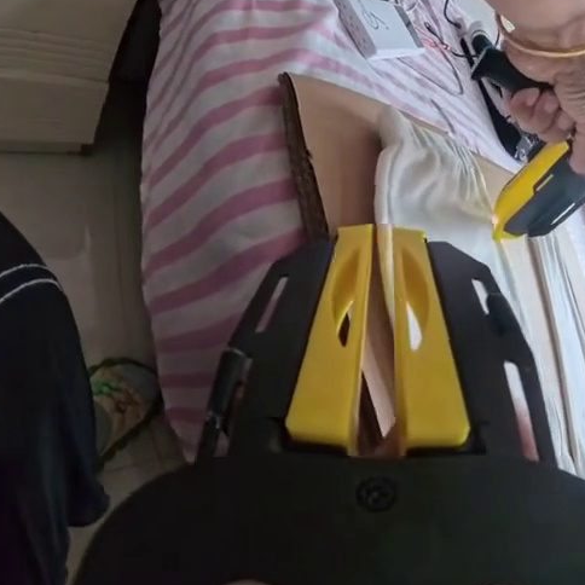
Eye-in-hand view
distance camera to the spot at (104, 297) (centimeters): 90.6
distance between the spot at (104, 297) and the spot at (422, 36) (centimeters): 106.5
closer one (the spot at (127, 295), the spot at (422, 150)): spot at (422, 150)
